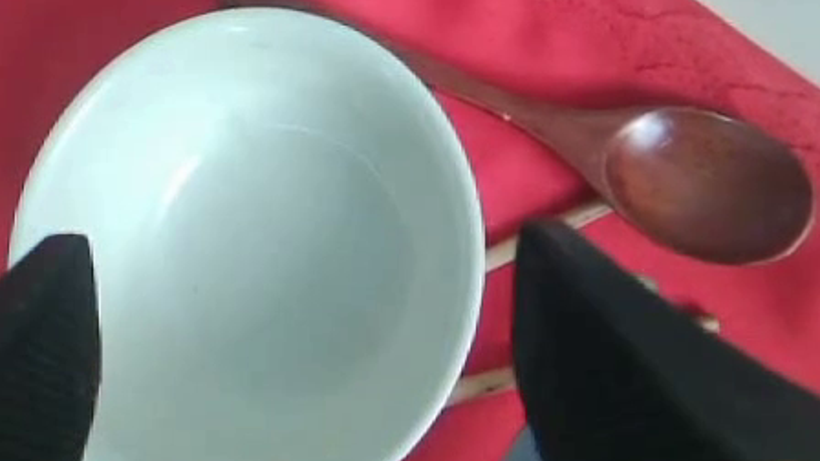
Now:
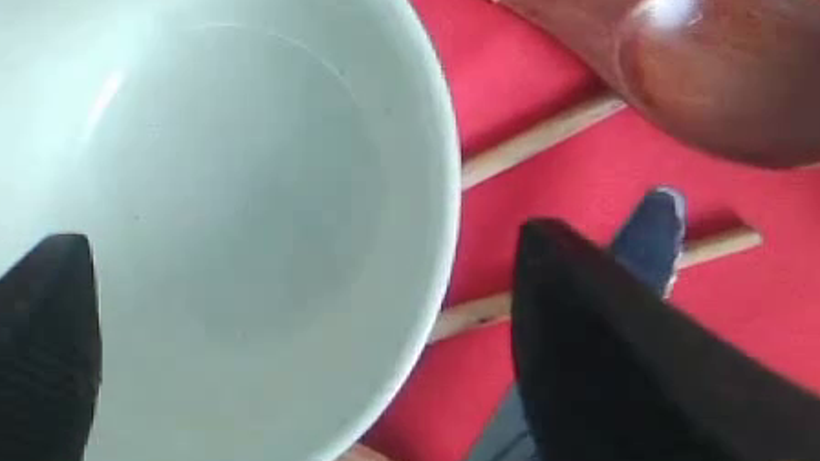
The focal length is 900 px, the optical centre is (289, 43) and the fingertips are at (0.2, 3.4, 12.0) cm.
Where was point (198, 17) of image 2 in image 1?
[264, 120]
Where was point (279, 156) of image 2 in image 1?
[323, 240]
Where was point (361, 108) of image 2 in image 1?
[396, 201]
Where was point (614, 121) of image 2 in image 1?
[602, 222]
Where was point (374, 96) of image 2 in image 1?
[408, 191]
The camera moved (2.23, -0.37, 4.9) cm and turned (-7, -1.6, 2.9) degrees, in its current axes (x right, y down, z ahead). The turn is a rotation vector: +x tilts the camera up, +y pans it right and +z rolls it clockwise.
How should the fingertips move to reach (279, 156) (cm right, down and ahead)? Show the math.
Same point in image 1: (323, 240)
Lens distortion: small
With the camera's turn undone = (323, 240) rotated by (7, 1.6, -2.9) degrees = (354, 125)
Parallax in x = 354 - 279 = 75 px
Pixels from centre = 354 - 289 = 65 px
Depth = (focal length * move right - pixels from centre * move ahead) / parallax = (900 * 2.23 - 65 * 4.9) / 75 = (2007 - 318.5) / 75 = 1688.5 / 75 = 22.5 cm
Right of the camera = (x - centre x) * depth / focal length = (279 - 289) * 22.5 / 900 = -0.2 cm
Down from the camera = (y - centre y) * depth / focal length = (156 - 43) * 22.5 / 900 = 2.8 cm
Offset = (right, down, depth) - fingertips = (-0.2, 2.8, 22.5) - (0.2, 3.4, 12.0) = (-0.4, -0.6, 10.5) cm
Between the fingers? no
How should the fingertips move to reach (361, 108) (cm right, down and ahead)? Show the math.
Same point in image 1: (396, 201)
Lens distortion: small
With the camera's turn undone = (396, 201) rotated by (7, 1.6, -2.9) degrees = (425, 84)
Parallax in x = 425 - 361 = 64 px
Pixels from centre = 425 - 289 = 136 px
Depth = (focal length * move right - pixels from centre * move ahead) / parallax = (900 * 2.23 - 136 * 4.9) / 64 = (2007 - 666.4) / 64 = 1340.6 / 64 = 20.9 cm
Right of the camera = (x - centre x) * depth / focal length = (361 - 289) * 20.9 / 900 = 1.7 cm
Down from the camera = (y - centre y) * depth / focal length = (108 - 43) * 20.9 / 900 = 1.5 cm
Offset = (right, down, depth) - fingertips = (1.7, 1.5, 20.9) - (0.2, 3.4, 12.0) = (1.5, -1.9, 8.9) cm
Between the fingers? no
